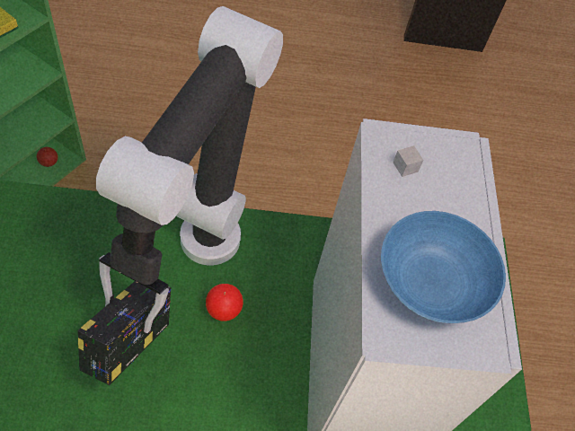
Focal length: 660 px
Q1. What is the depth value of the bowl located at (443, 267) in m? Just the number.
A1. 0.84

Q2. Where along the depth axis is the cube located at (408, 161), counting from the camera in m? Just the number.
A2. 0.90

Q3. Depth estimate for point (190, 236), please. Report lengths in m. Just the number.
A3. 1.39

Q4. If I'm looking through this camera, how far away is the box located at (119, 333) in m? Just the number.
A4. 1.09

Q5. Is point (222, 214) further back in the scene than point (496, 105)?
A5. no

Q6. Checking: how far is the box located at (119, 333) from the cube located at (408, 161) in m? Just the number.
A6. 0.55

